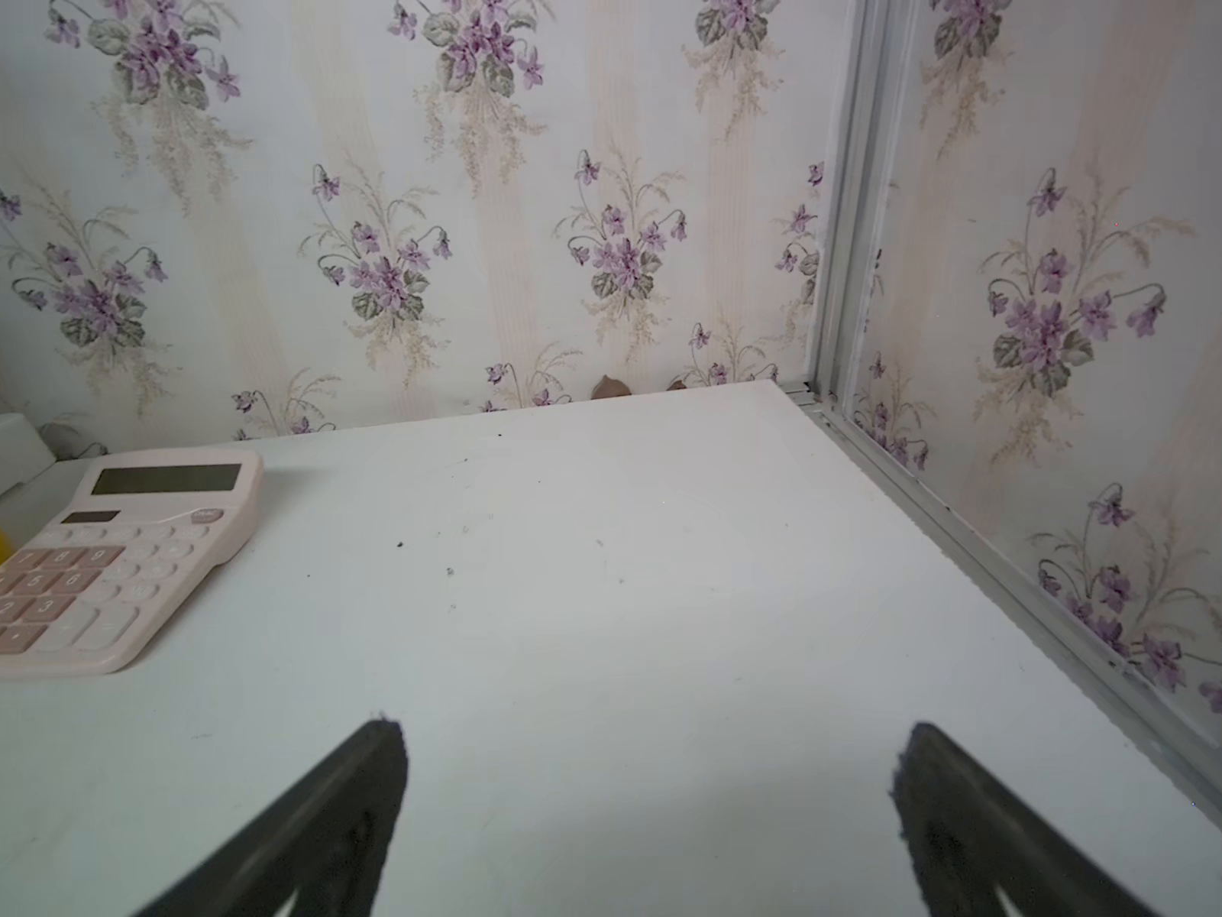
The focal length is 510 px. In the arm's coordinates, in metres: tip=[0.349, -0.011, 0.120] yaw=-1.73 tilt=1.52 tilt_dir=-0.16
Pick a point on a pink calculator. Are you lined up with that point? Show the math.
Pink calculator: pixel (92, 556)
Going straight down, the gripper lands: below the image
Error right in the image: about -0.323 m
Error up in the image: about 0.173 m
Image right, in the arm's axes = (cos(yaw), sin(yaw)) = (cos(-1.73), sin(-1.73)) = (-0.159, -0.987)
Image up, in the arm's axes = (-sin(yaw), cos(yaw)) = (0.987, -0.159)
Move = error right * image right + error up * image up = -0.323 * (-0.159, -0.987) + 0.173 * (0.987, -0.159) = (0.222, 0.291) m
Goal = tip + move = (0.349, -0.011) + (0.222, 0.291) = (0.571, 0.280) m
Length of the move = sqrt(0.222^2 + 0.291^2) = 0.366 m
Lined up (within 0.02 m)? 0.366 >= 0.02, so no
